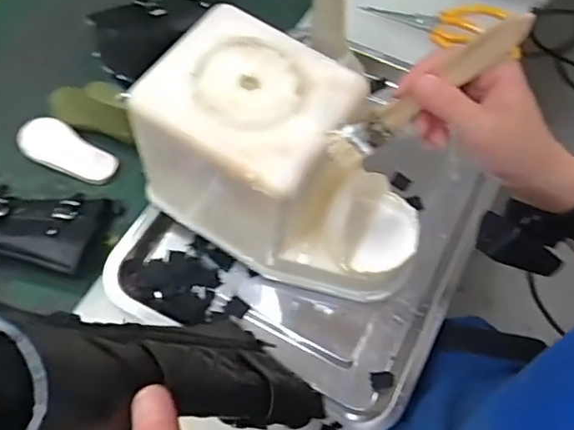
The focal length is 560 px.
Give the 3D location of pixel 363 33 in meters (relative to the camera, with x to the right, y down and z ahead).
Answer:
(0.095, -0.227, 0.698)

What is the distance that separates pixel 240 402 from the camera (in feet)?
1.03

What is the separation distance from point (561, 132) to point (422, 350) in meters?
1.58

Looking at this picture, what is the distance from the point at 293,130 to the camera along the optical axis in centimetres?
41.1

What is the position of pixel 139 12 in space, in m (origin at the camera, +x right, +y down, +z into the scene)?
(-0.188, -0.258, 0.718)

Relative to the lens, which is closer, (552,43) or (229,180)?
(229,180)

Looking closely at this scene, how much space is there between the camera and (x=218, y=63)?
434 mm

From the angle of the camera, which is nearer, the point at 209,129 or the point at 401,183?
the point at 209,129

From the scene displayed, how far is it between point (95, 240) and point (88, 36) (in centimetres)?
26.5

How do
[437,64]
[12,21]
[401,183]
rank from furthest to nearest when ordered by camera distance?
[12,21] → [401,183] → [437,64]

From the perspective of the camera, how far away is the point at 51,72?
26.89 inches

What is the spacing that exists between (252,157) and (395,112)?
107mm

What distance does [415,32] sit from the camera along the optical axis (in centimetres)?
70.1

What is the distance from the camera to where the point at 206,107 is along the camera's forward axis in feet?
1.36

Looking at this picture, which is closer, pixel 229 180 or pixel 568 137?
pixel 229 180

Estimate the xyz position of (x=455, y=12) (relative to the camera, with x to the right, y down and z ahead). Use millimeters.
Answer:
(214, -259, 710)

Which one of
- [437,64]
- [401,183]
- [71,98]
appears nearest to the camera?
[437,64]

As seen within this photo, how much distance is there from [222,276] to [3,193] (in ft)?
0.86

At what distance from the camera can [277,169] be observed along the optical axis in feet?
1.30

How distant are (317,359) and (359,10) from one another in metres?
0.45

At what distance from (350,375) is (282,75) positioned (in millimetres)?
262

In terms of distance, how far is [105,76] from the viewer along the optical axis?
0.67m

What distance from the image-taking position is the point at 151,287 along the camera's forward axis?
527 mm
